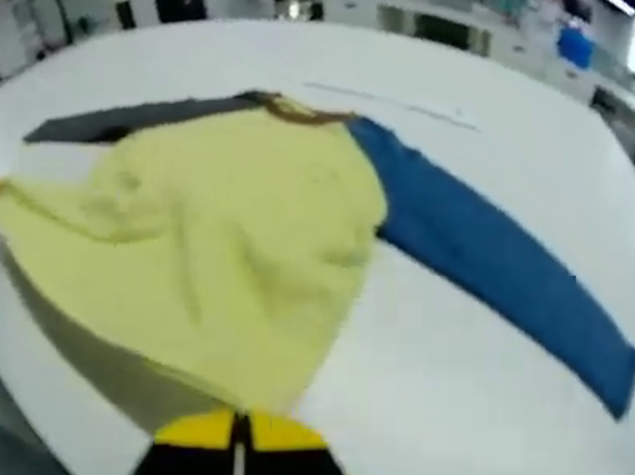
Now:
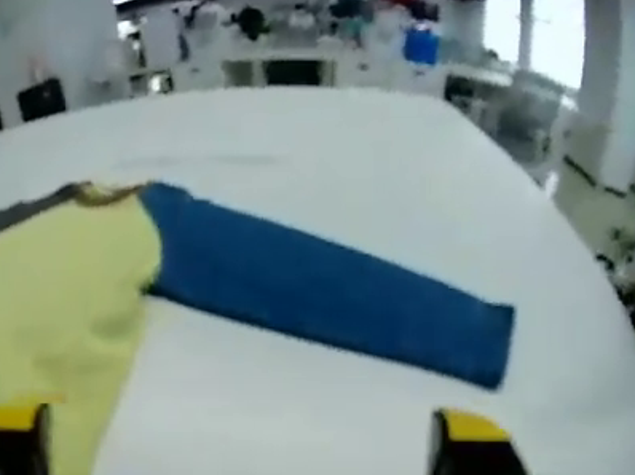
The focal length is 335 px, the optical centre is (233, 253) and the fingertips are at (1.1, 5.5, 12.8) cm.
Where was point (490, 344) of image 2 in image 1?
[623, 379]
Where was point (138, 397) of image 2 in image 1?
[362, 336]
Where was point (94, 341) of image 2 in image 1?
[313, 263]
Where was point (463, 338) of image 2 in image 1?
[607, 364]
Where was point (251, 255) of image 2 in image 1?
[466, 222]
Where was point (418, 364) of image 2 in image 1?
[580, 375]
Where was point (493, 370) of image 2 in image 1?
[620, 403]
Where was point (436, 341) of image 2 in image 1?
[589, 358]
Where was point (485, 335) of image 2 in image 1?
[621, 369]
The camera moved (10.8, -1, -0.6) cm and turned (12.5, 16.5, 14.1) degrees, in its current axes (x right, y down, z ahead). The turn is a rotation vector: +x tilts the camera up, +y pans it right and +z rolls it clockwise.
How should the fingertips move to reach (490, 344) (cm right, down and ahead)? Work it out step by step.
Match in image 1: (623, 379)
Lens distortion: too large to triangulate
Depth by eye ≈ 18.6 cm
Right of the camera ≈ 18.9 cm
Down from the camera ≈ 6.7 cm
Offset = (right, down, depth) - fingertips = (18.9, 6.7, 18.6) - (1.1, 5.5, 12.8) = (17.8, 1.2, 5.8) cm
If I closed now, would that point be between the fingertips? no
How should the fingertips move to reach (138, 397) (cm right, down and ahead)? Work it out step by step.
Match in image 1: (362, 336)
Lens distortion: too large to triangulate
Depth by eye ≈ 20.1 cm
Right of the camera ≈ -6.3 cm
Down from the camera ≈ 9.5 cm
Offset = (right, down, depth) - fingertips = (-6.3, 9.5, 20.1) - (1.1, 5.5, 12.8) = (-7.4, 4.0, 7.3) cm
If I closed now, would that point be between the fingertips? no
